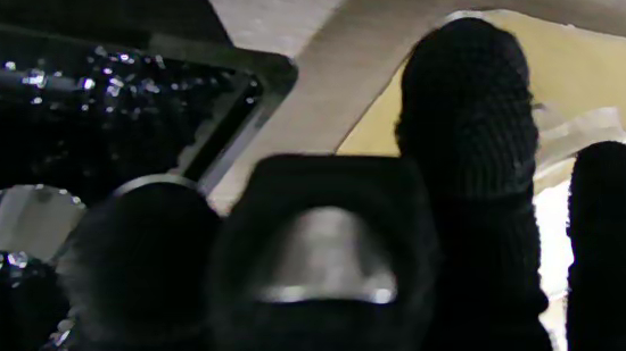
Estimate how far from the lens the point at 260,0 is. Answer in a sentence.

The point at 260,0 appears at a camera distance of 152 mm.

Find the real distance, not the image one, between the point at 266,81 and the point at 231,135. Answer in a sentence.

The estimated distance from the point at 231,135 to the point at 266,81 is 16 mm.

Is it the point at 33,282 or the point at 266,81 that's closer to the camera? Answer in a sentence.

When the point at 33,282 and the point at 266,81 are compared by distance to the camera, the closer is the point at 266,81.

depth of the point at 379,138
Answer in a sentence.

The camera is separated from the point at 379,138 by 206 mm.

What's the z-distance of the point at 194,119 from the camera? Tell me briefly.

The depth at the point at 194,119 is 135 mm.

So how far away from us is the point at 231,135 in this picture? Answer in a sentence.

Along the camera's viewing axis, the point at 231,135 is 127 mm out.

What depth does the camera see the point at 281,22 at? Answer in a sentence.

The point at 281,22 has a depth from the camera of 162 mm.

